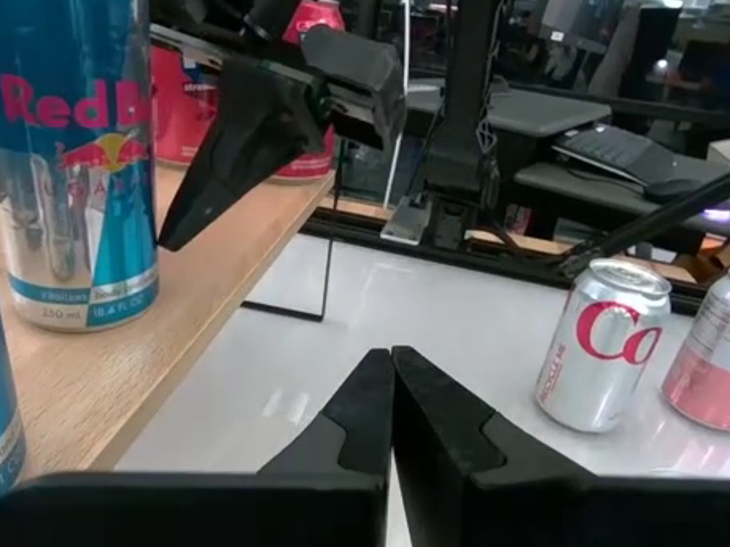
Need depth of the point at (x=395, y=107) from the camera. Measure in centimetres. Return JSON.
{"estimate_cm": 21.0}
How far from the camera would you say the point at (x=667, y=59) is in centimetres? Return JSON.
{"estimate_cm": 314.7}
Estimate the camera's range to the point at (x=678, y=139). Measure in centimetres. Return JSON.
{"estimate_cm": 317.2}
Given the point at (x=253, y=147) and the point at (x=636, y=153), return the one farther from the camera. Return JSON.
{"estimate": "point at (x=636, y=153)"}
